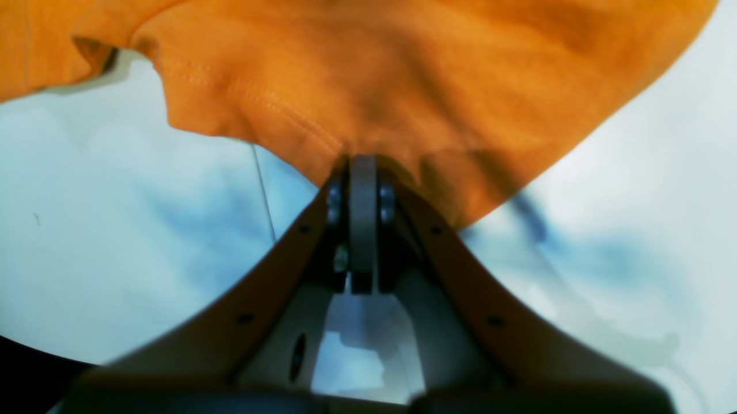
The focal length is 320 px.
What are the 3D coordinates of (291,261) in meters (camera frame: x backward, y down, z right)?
(-0.073, 0.013, -0.018)

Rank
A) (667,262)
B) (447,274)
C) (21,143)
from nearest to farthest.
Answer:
(447,274) < (667,262) < (21,143)

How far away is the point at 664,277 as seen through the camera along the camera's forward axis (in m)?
0.103

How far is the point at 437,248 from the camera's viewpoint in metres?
0.077

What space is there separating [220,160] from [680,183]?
15.6cm

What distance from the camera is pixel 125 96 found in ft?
0.409

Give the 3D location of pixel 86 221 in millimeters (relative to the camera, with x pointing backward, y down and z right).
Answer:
(-149, 7, -135)

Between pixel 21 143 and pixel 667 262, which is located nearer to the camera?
pixel 667 262

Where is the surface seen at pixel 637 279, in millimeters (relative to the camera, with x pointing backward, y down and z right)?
(-104, 24, 90)

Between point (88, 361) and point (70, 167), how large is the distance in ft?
0.450

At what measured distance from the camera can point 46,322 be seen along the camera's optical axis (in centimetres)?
19.1

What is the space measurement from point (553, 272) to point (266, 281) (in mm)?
97

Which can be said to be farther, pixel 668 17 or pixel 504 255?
pixel 504 255

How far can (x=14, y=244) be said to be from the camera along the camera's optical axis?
167mm

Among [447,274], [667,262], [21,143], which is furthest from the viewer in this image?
[21,143]

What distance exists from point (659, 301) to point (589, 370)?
87 millimetres

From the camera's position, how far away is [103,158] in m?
0.134

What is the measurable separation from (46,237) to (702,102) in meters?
0.271

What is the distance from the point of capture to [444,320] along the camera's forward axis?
2.62 inches

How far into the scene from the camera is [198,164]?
128mm

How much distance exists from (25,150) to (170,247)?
0.261ft

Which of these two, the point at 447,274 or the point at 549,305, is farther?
the point at 549,305

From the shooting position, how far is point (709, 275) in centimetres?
10.0
